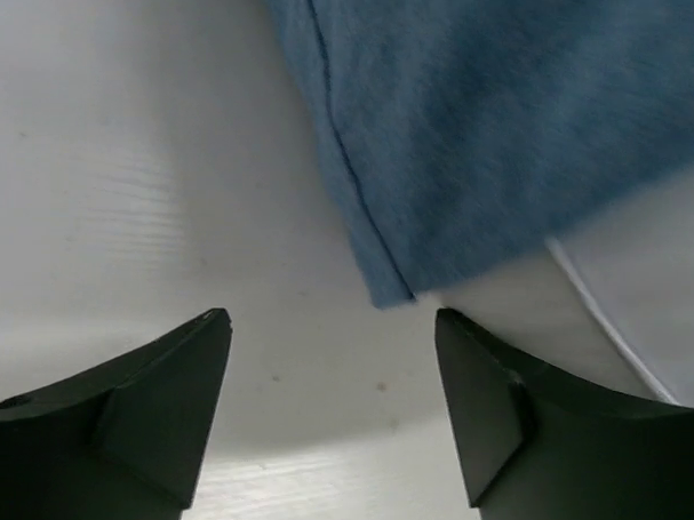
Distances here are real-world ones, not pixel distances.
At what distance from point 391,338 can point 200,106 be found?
0.171 metres

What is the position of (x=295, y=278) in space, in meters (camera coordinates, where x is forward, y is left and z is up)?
(0.252, 0.028, -0.010)

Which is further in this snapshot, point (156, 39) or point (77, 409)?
point (156, 39)

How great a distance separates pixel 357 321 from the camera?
0.268 meters

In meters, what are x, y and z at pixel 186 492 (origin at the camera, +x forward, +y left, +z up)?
(0.115, 0.041, -0.060)

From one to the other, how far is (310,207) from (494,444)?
0.187 m

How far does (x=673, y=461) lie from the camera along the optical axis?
0.154 feet

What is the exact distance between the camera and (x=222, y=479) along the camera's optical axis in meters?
0.225

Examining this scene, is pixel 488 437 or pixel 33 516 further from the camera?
pixel 488 437

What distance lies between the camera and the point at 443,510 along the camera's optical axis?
29.3 cm

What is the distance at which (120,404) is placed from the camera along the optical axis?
0.269ft

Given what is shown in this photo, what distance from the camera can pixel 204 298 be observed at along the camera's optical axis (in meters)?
0.227

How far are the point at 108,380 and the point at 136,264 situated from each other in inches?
5.37

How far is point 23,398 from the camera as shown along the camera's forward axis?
0.260 ft

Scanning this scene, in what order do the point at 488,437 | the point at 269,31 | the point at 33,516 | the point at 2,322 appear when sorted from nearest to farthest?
the point at 33,516
the point at 488,437
the point at 2,322
the point at 269,31

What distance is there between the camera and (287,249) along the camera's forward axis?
251 mm

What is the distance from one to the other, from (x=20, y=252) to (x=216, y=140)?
10.3cm

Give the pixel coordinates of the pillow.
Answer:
(503,126)
